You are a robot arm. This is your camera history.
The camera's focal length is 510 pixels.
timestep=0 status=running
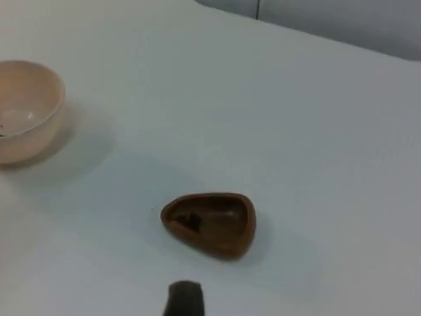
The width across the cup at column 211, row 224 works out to 0.089 meters.
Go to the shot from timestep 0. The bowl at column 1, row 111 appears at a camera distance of 0.655 meters.
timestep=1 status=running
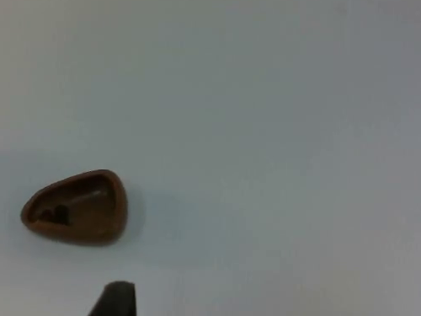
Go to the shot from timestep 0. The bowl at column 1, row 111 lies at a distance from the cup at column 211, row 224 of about 0.314 meters.
